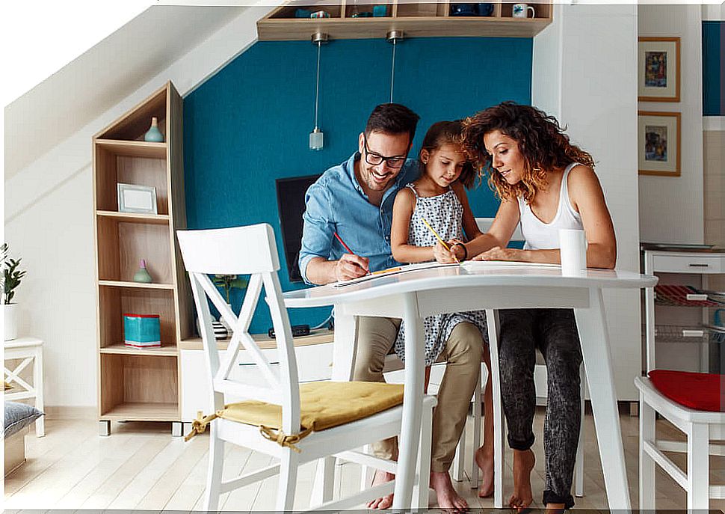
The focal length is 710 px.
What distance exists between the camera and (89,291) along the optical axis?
12.5ft

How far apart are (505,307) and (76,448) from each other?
7.33ft

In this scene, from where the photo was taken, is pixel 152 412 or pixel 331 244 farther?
pixel 152 412

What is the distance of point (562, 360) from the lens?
2037mm

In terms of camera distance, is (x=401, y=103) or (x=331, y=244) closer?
(x=331, y=244)

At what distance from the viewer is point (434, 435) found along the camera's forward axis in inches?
82.6

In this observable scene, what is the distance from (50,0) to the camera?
2967 mm

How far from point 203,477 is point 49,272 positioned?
5.60 feet

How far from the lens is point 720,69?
4152 millimetres

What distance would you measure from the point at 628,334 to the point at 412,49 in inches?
78.0

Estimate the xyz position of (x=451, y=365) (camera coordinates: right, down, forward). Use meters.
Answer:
(0.27, 0.32, 2.13)

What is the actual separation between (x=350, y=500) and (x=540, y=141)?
1.22 m

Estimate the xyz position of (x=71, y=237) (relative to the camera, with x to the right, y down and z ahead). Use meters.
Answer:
(-1.54, -0.10, 3.79)

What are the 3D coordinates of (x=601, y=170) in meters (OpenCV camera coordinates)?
(1.26, -0.45, 3.76)

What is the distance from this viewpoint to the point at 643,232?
4.13 metres

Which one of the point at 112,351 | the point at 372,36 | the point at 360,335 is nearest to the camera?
the point at 360,335

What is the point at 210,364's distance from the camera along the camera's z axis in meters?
1.70

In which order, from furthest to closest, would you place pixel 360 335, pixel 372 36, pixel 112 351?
pixel 372 36
pixel 112 351
pixel 360 335

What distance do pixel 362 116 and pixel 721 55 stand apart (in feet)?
6.91

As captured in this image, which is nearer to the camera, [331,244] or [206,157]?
[331,244]

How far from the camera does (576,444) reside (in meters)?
1.96

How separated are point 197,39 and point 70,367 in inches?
74.0

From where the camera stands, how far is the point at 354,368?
6.99 feet
